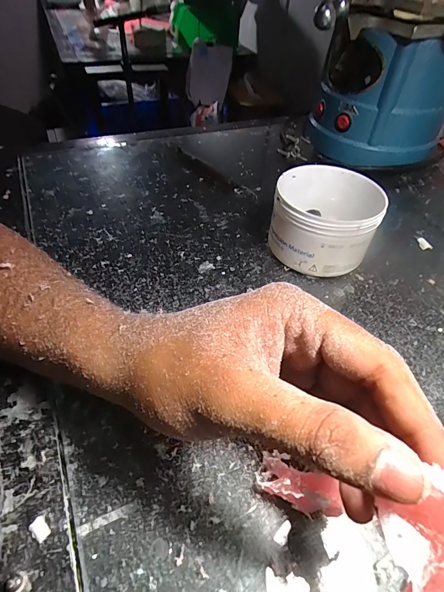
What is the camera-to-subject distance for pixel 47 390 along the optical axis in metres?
0.228

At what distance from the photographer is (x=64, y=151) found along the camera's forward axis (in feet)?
1.492

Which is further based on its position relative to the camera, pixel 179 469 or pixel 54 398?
pixel 54 398

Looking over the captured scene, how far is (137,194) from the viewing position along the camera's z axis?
390 mm

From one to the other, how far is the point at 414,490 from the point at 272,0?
1038 millimetres

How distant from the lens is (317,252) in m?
0.290

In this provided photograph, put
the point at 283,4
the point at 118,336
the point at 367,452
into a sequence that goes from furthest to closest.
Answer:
1. the point at 283,4
2. the point at 118,336
3. the point at 367,452

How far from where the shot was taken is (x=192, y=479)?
0.632ft

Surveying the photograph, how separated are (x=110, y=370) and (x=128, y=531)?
0.086m

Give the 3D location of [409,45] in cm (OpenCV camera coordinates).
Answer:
(19.1, -25.6, 35.9)

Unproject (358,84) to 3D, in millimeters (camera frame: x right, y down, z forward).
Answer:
(157, -243, 404)

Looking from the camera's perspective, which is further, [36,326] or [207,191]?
[207,191]

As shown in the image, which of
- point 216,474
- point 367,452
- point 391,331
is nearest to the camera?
point 367,452

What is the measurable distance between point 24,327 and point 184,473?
11.6cm

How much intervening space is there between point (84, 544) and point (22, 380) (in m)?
0.107

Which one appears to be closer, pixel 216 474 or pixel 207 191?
pixel 216 474

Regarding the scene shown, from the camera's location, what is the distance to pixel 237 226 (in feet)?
1.174

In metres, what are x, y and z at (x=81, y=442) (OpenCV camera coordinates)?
(-0.082, 0.085, 0.204)

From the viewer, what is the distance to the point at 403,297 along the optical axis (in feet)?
0.990

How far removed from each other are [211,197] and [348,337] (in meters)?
0.294

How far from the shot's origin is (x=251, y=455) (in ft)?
0.666

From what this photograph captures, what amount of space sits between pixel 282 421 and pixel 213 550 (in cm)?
10.5

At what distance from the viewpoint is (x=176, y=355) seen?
0.138 metres
